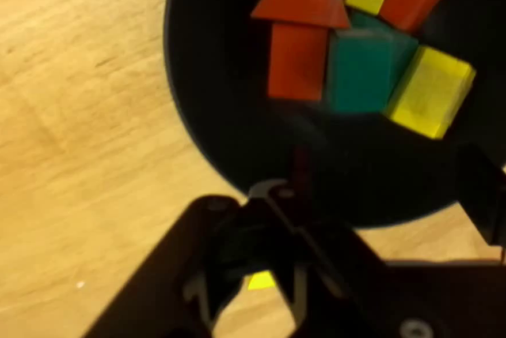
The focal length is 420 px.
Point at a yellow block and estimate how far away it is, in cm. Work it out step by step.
Location: (428, 97)
Endpoints: (410, 129), (451, 56)
Size in pixels = √((451 - 410)² + (129 - 56)²) = 84 px
True size ≈ 4.0 cm
Distance from the camera = focal length · true size / size in pixels = 420 · 4.0 / 84 = 20.0 cm
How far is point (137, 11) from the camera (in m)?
0.224
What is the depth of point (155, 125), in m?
0.247
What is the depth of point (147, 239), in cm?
27.4
